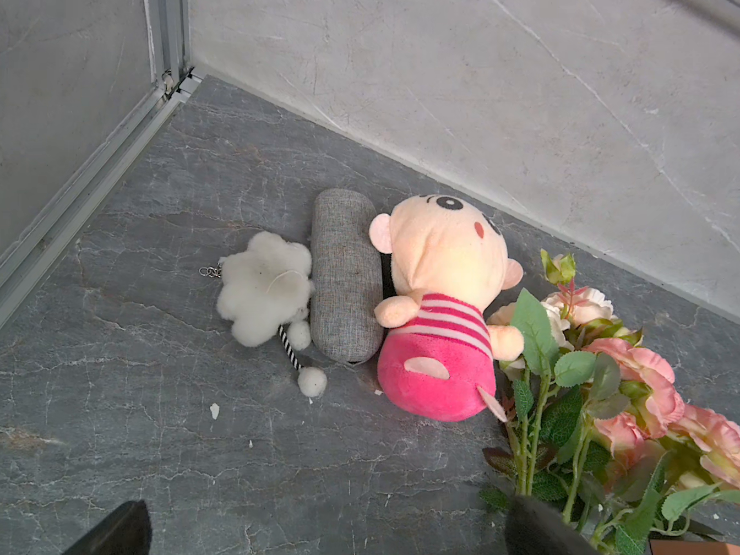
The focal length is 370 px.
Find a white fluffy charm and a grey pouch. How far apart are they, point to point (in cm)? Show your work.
White fluffy charm: pixel (262, 286), depth ≈ 28.3 cm
Grey pouch: pixel (344, 275), depth ≈ 30.5 cm
Offset across the image ≈ 6.4 cm
Depth offset = 30.5 − 28.3 = 2.2 cm
Straight-line distance = √(offset across the image² + depth offset²) = √(6.4² + 2.2²) = 6.8 cm
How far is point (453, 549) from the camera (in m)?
0.272
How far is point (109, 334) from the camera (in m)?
0.271
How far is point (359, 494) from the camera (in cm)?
27.0
